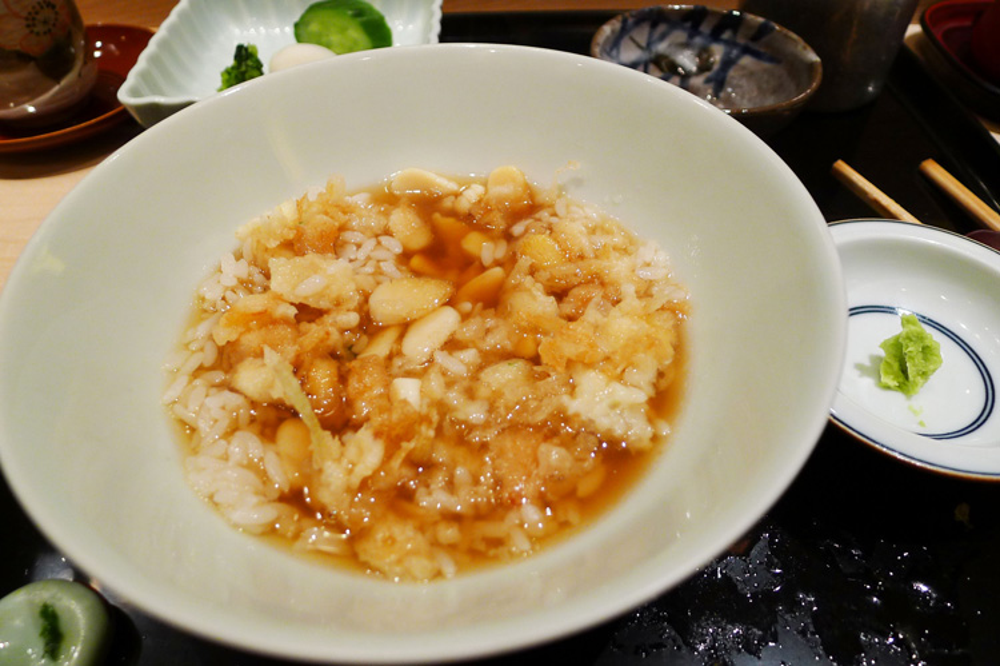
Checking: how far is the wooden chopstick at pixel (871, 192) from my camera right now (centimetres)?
23.8 cm.
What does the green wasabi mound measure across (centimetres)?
1.7 cm.
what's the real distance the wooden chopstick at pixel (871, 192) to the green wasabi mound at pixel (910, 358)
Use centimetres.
6.7 cm.
